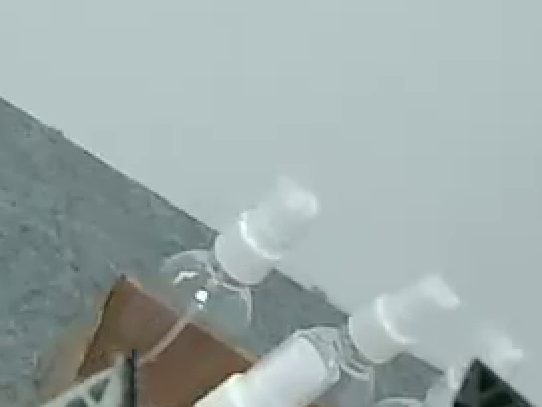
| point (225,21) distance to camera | 0.517 m |
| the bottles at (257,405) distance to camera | 0.257 m |
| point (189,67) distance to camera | 0.532 m |
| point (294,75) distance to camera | 0.536 m |
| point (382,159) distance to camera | 0.567 m |
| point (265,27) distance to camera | 0.520 m |
